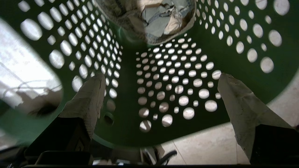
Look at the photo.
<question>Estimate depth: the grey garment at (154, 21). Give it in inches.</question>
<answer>~16.3 in</answer>
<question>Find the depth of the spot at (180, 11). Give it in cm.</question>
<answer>~40.0 cm</answer>
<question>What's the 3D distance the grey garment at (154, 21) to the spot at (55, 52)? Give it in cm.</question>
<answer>~28.8 cm</answer>
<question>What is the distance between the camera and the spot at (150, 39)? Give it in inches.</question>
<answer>~17.2 in</answer>
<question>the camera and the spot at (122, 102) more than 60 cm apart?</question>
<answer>no</answer>
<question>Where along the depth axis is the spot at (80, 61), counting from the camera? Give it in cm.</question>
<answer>~24.2 cm</answer>
